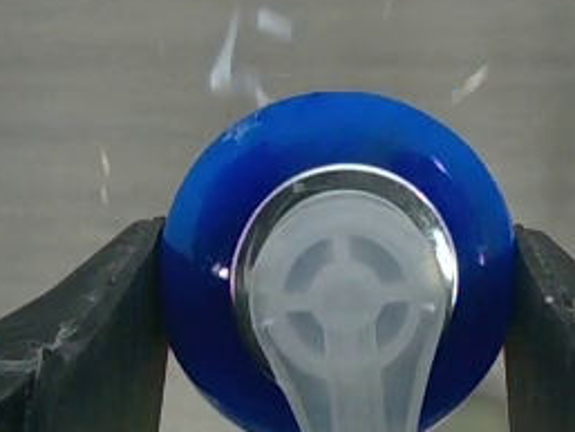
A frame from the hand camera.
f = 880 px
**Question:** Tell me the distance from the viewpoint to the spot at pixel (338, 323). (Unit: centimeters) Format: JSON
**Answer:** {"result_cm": 11.1}

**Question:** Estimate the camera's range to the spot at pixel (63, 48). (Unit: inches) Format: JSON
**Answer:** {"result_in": 18.1}

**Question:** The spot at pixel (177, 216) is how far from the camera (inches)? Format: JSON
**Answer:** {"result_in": 5.3}

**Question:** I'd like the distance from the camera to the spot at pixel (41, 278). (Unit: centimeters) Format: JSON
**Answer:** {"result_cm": 45.1}

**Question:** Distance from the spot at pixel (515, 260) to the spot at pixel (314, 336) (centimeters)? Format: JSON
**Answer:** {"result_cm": 3.7}

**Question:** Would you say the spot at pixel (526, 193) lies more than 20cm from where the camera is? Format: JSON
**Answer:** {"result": true}

